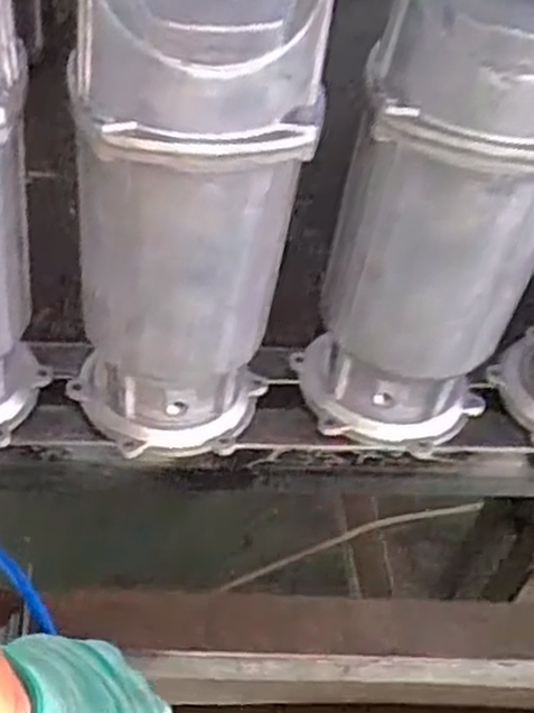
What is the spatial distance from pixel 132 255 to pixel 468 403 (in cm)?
30.2

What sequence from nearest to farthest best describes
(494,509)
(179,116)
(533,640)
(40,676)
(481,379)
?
(40,676) < (179,116) < (533,640) < (481,379) < (494,509)

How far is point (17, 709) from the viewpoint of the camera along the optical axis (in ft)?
1.180

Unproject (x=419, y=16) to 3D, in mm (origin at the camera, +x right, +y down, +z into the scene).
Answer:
(76, -171, 492)

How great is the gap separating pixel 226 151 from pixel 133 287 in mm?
105

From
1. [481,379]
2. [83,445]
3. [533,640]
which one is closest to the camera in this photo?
[533,640]

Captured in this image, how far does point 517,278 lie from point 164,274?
8.23 inches

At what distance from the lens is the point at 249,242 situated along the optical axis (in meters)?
0.491

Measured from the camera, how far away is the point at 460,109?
1.569ft

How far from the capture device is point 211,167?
1.474 ft

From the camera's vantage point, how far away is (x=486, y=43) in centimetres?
46.2

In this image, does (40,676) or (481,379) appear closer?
(40,676)

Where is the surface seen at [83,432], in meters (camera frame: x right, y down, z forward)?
(-0.130, 0.053, 0.611)

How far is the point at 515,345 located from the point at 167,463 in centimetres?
30.3

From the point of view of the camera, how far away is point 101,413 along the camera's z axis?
610mm

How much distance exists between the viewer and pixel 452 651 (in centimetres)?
53.1

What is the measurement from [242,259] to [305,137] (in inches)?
2.83

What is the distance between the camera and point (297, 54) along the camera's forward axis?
1.433ft

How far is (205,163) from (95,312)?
5.24 inches

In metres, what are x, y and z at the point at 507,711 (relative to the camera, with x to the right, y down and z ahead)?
(0.165, 0.243, 0.595)

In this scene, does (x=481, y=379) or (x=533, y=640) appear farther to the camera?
(x=481, y=379)

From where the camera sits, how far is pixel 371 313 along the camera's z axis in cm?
58.0
